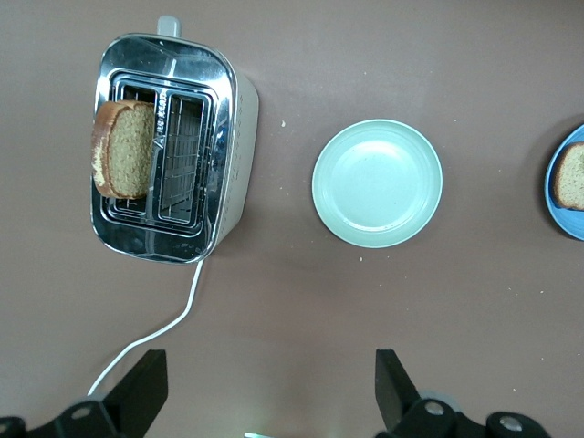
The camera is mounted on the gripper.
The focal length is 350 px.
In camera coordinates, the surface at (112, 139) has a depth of 14 inches.
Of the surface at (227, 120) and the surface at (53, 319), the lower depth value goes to the surface at (227, 120).
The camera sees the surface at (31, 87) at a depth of 22 inches.
